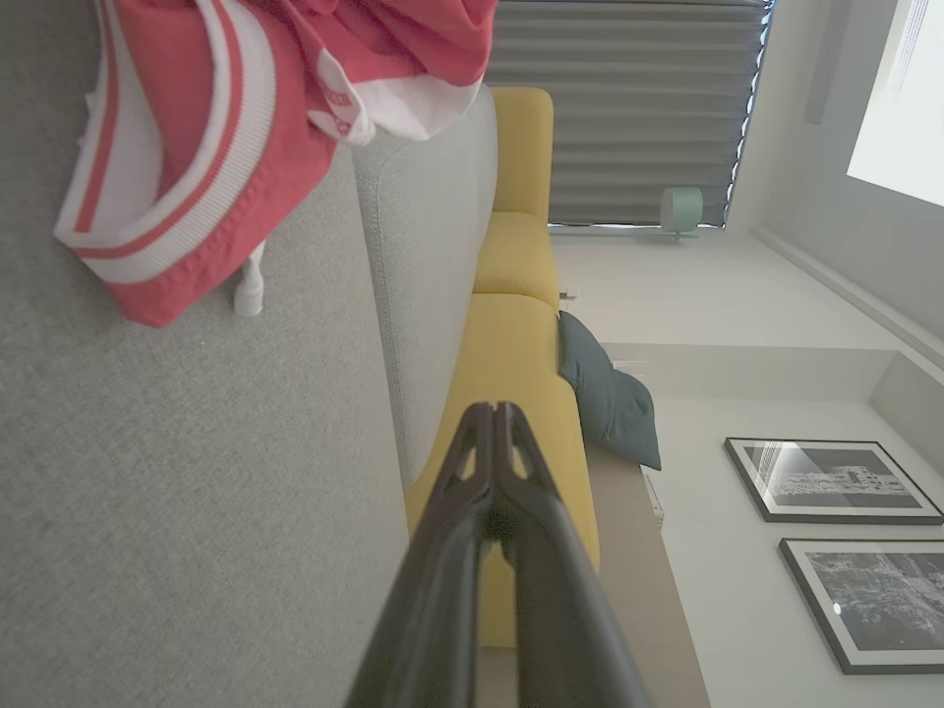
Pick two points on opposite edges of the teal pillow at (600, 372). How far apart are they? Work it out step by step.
True size ≈ 46.1 cm
Endpoints: (581, 323), (634, 461)
Apparent size = √((634 - 581)² + (461 - 323)²) = 148 px
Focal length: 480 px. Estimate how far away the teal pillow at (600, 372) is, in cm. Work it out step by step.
Distance from the camera = focal length × true size / apparent size = 480 × 46.1 / 148 = 149.5 cm
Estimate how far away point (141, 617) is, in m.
0.161
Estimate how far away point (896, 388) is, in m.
2.035
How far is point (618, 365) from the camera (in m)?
2.152
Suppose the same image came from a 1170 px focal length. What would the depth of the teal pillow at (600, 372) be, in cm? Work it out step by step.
Distance from the camera = focal length × true size / apparent size = 1170 × 46.1 / 148 = 364.4 cm
